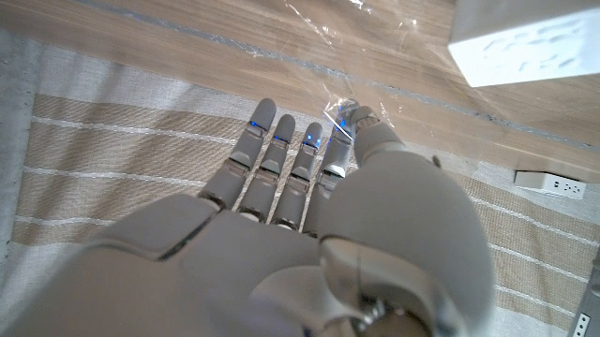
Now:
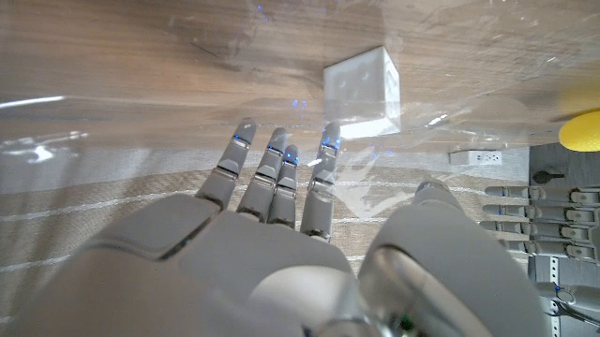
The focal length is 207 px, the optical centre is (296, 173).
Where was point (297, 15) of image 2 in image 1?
out of view
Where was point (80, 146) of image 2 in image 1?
[121, 62]
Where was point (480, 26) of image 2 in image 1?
out of view
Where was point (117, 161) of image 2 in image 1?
[155, 88]
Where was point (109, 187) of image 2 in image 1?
[142, 114]
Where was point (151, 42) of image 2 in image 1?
out of view
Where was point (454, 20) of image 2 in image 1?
out of view
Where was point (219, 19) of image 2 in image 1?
out of view
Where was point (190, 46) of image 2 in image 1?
out of view
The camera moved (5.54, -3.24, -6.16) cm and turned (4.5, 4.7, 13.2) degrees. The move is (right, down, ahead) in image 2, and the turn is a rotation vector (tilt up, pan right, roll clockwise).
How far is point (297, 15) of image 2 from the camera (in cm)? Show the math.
Same point in image 1: out of view, so can't triangulate
Depth by eye ≈ 12.9 cm
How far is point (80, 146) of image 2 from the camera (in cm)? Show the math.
Same point in image 1: (121, 62)
Lens distortion: small, but non-square pixels can throw off triangulation
Depth by eye ≈ 48.7 cm
